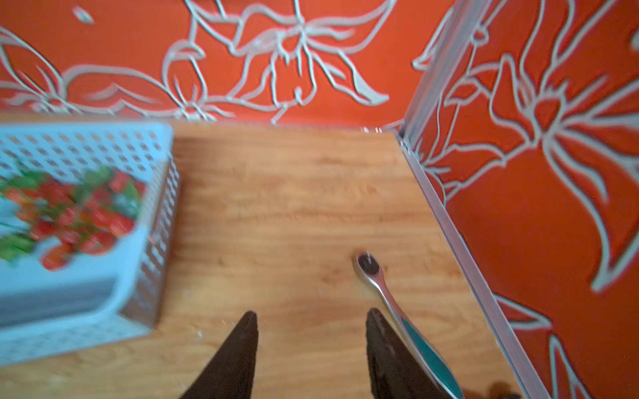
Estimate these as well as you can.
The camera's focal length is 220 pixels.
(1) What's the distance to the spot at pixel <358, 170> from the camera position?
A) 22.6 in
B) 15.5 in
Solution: B) 15.5 in
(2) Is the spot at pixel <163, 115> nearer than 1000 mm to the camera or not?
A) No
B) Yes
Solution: B) Yes
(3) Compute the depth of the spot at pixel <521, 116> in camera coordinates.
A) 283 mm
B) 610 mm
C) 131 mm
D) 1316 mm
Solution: A) 283 mm
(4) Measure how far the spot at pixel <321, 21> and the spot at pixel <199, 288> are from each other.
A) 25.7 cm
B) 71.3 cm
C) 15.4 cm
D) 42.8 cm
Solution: D) 42.8 cm
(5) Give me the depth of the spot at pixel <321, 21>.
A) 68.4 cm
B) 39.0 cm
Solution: B) 39.0 cm
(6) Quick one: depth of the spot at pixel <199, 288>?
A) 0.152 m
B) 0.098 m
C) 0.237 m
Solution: C) 0.237 m
